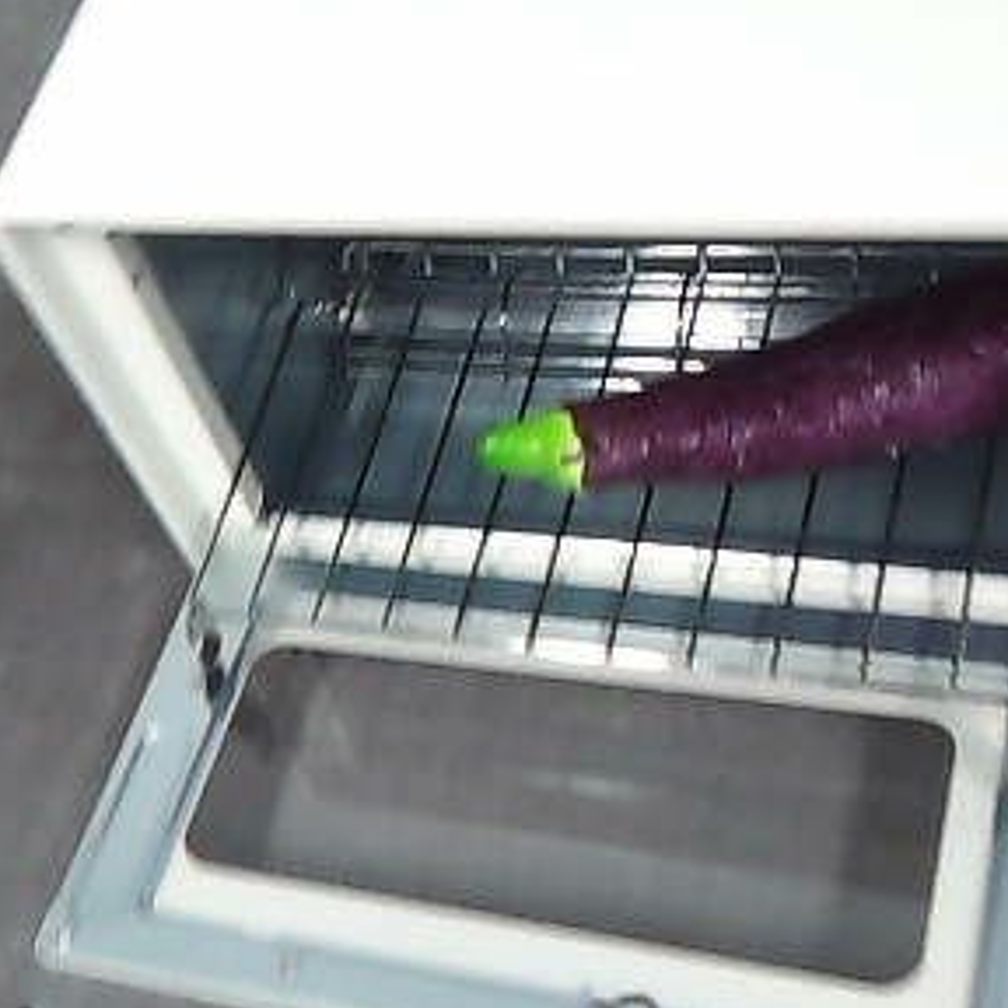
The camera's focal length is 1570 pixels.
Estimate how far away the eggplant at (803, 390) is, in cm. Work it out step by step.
Real span ≈ 3.5 cm
Edges: (789, 342), (827, 466)
Span in pixels = √((827 − 789)² + (466 − 342)²) = 130 px
Depth = focal length × real span ÷ span in pixels = 1570 × 3.5 ÷ 130 = 42.3 cm
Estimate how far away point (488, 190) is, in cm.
37.2
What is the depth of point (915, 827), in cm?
48.4
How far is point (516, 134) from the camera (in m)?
0.378
